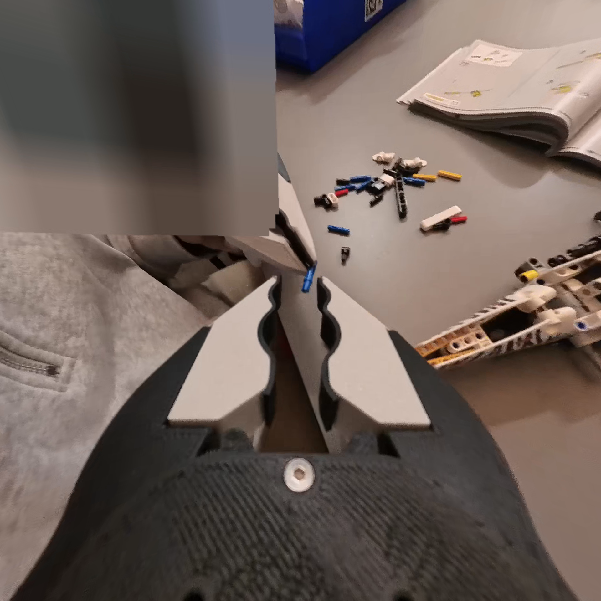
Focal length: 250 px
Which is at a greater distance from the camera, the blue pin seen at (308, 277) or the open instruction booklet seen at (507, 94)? Between the blue pin seen at (308, 277) and the open instruction booklet seen at (507, 94), the object deeper in the scene is the open instruction booklet.
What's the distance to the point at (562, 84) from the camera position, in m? Along the camera's viewing axis, the point at (562, 84) is 0.238 m out.
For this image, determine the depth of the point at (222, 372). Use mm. The z-distance from the camera to the point at (222, 372) is 76 mm.
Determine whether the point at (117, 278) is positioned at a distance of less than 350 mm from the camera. yes
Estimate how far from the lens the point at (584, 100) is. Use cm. Along the camera's viewing axis, the point at (584, 100) is 22.7 cm out.
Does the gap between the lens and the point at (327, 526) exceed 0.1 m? no
